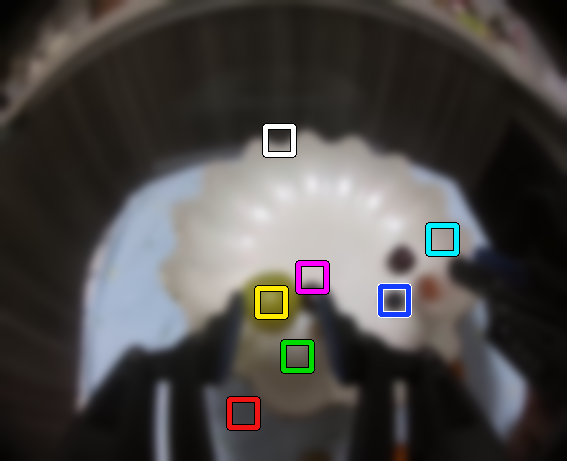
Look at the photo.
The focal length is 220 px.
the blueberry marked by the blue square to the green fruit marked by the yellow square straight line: 11.5 cm
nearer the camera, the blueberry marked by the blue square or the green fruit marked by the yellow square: the green fruit
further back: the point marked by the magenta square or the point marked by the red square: the point marked by the magenta square
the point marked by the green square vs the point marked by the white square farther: the point marked by the white square
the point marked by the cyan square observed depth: 18.4 cm
